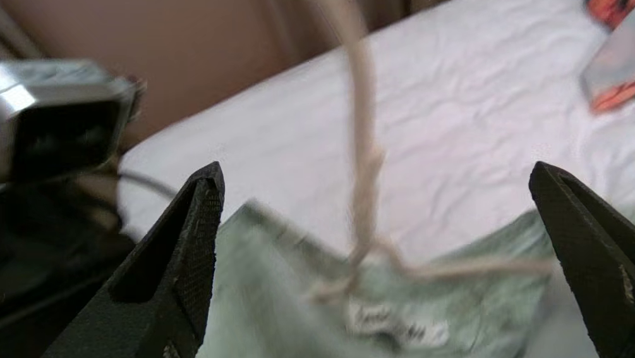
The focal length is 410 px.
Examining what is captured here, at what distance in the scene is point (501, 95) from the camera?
66.5 cm

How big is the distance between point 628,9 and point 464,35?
0.28 meters

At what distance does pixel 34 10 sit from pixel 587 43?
1.46m

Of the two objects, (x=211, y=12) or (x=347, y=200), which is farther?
(x=211, y=12)

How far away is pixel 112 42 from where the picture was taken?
4.610 ft

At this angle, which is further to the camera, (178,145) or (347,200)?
(178,145)

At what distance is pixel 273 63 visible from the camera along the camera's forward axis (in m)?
1.69

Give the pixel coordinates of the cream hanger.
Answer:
[362, 214]

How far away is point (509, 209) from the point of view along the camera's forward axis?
0.53m

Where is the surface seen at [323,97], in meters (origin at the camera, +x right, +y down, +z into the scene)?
(0.012, -0.159, 0.802)

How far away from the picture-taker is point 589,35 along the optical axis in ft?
2.27

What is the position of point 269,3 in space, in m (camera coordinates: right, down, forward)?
(-0.176, -0.650, 1.536)

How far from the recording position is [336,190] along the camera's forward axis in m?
0.63

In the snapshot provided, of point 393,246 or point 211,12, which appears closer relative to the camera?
point 393,246

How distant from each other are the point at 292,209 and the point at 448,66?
39.9 cm

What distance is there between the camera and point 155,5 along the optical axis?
1.38 metres

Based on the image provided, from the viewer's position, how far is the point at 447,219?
54.4cm

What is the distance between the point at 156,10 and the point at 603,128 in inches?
53.09
